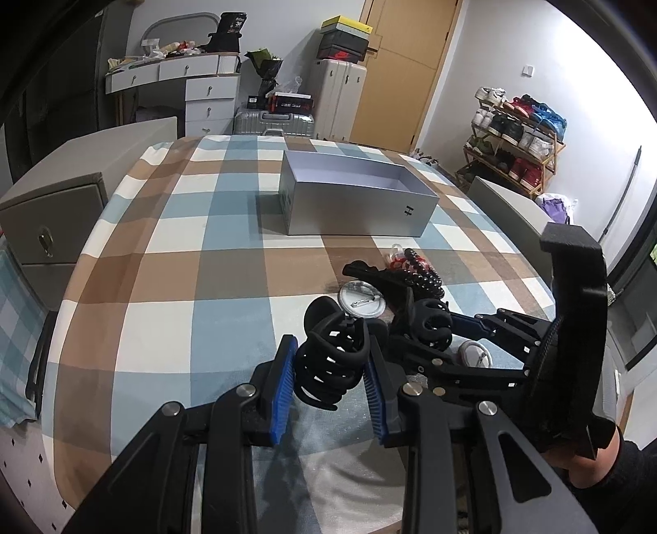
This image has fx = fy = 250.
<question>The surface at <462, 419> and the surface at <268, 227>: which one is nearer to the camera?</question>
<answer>the surface at <462, 419></answer>
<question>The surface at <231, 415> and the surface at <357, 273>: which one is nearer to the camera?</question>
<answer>the surface at <231, 415></answer>
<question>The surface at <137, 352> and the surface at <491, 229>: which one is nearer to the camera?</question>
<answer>the surface at <137, 352></answer>
